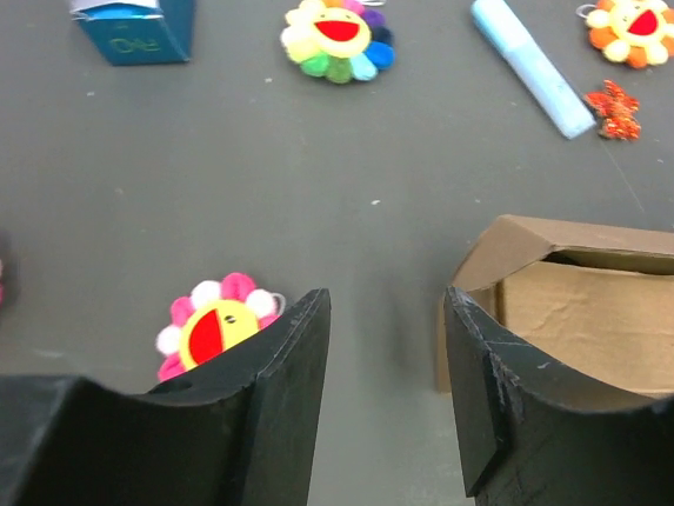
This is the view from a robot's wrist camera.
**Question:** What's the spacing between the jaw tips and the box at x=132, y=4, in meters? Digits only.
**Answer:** 0.22

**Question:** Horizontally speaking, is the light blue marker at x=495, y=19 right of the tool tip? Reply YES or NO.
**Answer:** YES

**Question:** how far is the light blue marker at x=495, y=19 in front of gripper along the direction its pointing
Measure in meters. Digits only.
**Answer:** 0.24

